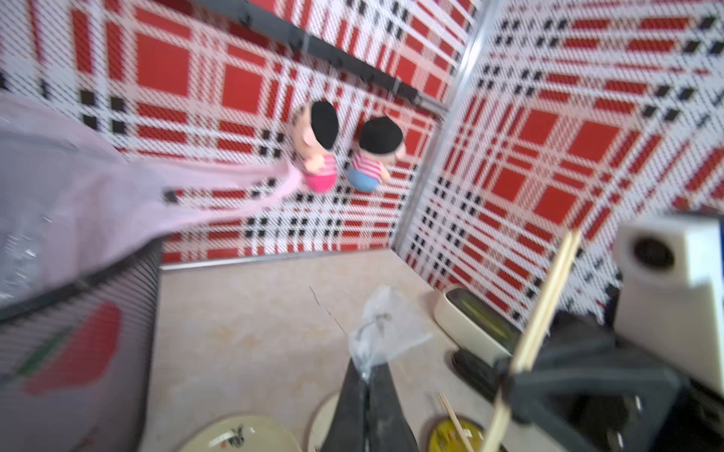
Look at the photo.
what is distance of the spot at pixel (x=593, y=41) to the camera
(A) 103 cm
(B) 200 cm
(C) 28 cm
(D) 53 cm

D

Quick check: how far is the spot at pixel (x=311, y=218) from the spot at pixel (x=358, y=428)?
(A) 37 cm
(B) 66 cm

B

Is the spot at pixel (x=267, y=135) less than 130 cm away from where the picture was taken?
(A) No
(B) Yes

B

